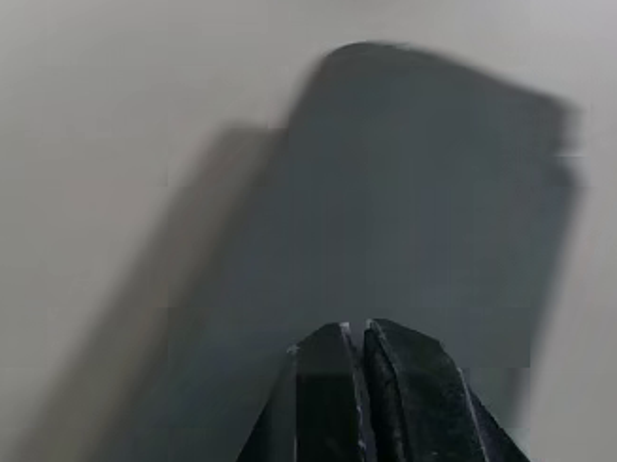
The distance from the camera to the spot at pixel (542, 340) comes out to 14 centimetres.
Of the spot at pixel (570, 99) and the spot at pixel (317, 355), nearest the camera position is the spot at pixel (317, 355).
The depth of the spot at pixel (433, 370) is 8 centimetres.
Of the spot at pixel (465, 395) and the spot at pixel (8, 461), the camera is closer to the spot at pixel (465, 395).
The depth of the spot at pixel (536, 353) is 14 centimetres.
